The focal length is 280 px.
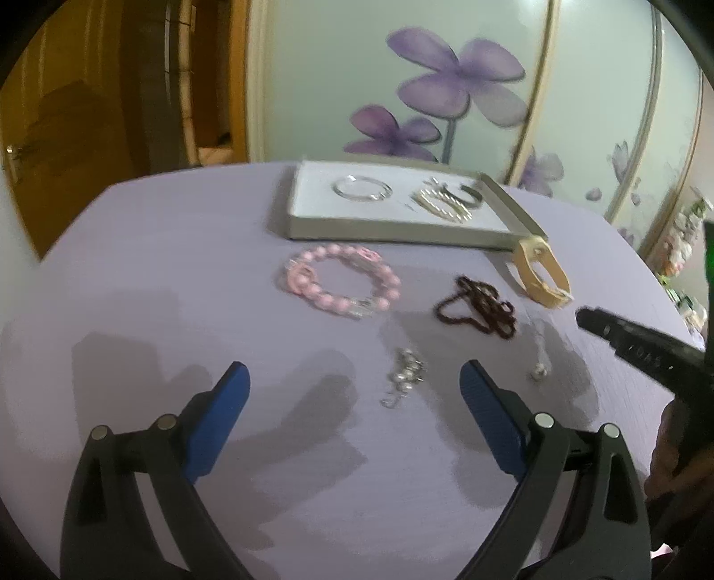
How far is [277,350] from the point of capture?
0.563ft

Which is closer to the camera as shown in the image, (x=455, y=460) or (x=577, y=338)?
(x=455, y=460)

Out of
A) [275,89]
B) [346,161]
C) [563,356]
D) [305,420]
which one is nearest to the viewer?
[305,420]

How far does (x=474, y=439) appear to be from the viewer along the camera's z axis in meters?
0.138

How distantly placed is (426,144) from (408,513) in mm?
825

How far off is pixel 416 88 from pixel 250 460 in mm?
810

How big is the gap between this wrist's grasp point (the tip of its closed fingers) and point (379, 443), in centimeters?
5.2

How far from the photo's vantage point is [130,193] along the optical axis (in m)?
0.317

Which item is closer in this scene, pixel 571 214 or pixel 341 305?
pixel 341 305

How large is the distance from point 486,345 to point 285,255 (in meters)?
0.184

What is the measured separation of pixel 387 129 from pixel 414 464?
76.6 cm

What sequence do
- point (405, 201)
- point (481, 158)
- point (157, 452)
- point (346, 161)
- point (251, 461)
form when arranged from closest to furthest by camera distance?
1. point (157, 452)
2. point (251, 461)
3. point (405, 201)
4. point (346, 161)
5. point (481, 158)

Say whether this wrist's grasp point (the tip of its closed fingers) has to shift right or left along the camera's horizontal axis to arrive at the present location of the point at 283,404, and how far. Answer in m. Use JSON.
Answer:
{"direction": "left", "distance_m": 0.042}

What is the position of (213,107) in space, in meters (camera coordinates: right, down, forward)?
(-1.720, -2.208, 2.411)

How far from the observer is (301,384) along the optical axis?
157 mm

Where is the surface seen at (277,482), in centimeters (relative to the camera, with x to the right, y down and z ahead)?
(-4.1, 10.0, 11.4)

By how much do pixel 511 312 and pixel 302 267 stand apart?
17.8 centimetres

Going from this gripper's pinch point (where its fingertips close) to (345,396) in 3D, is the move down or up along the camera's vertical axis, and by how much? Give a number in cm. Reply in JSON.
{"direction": "down", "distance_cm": 2.8}

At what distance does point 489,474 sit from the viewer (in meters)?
0.122

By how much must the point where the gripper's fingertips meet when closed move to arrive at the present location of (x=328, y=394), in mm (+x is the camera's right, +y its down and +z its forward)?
(-16, 27, 24)

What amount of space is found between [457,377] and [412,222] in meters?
0.144

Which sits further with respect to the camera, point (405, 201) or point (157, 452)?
point (405, 201)

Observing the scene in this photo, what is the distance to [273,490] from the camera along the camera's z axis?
0.362ft

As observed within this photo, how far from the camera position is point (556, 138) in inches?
26.91

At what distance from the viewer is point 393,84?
564mm

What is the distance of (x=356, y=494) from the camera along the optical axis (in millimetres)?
114

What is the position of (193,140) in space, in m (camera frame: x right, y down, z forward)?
(-1.612, -1.492, 2.059)
